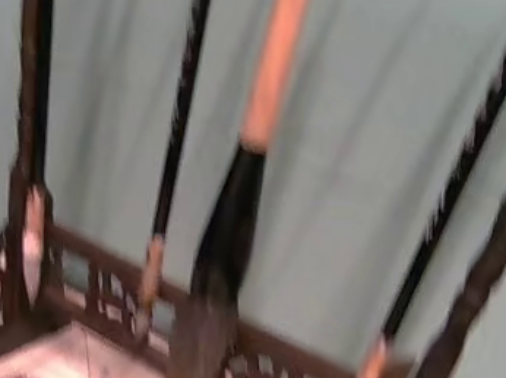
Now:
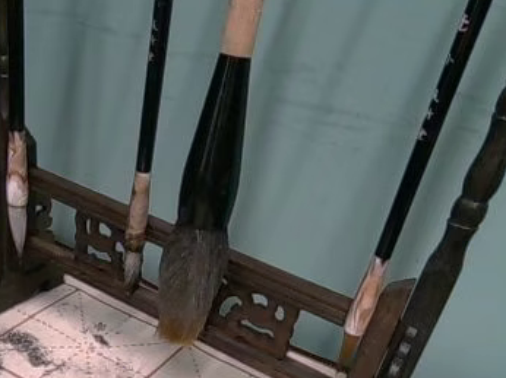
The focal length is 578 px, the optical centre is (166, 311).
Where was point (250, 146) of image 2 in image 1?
[260, 208]
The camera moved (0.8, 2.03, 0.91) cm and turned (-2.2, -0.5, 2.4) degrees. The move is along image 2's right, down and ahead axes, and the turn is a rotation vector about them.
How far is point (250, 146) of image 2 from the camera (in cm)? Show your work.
In image 1: (260, 208)
Lens distortion: small
With the camera's turn undone = (260, 208) rotated by (2.2, 0.5, -2.4) degrees = (261, 181)
Shift in y = 181 − 146 = 35 px
Pixels from centre = 181 − 311 = -130 px
Depth = (focal length × move down − pixels from centre × move ahead) ÷ shift = (578 × 2.03 − (-130) × 0.91) ÷ 35 = (1173.34 − (-118.3)) ÷ 35 = 1291.64 ÷ 35 = 36.9 cm
